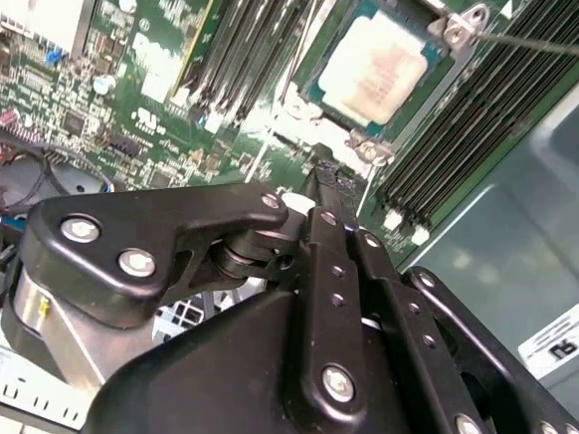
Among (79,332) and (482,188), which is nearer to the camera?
(79,332)

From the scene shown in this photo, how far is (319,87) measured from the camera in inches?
8.01

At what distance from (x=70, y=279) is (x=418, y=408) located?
0.213 ft

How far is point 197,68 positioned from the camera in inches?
7.83

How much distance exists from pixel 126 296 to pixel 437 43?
0.185m

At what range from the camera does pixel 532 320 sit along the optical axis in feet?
0.514

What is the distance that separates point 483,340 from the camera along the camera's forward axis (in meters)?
0.102

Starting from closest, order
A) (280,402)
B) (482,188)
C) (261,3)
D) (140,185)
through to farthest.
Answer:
1. (280,402)
2. (261,3)
3. (482,188)
4. (140,185)

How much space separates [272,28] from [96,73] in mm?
100

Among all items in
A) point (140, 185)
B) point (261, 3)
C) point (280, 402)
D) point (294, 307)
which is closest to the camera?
point (280, 402)

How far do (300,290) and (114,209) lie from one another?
0.140ft

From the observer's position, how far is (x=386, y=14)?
182mm

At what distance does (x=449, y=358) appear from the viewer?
0.268ft

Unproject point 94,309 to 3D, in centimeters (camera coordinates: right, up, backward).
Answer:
(-3.4, -1.6, -6.8)

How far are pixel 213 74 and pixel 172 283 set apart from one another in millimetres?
143

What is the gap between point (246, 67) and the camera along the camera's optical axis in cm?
20.4

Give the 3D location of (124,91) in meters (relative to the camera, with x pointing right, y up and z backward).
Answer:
(-0.091, 0.070, -0.220)

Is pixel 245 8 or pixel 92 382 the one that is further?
pixel 245 8

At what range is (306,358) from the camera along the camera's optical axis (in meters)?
0.064

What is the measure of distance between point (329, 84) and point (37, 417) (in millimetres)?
273

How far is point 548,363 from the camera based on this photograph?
14.2 cm

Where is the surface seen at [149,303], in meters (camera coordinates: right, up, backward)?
(-0.025, -0.015, -0.070)

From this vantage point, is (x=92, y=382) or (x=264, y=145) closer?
(x=92, y=382)
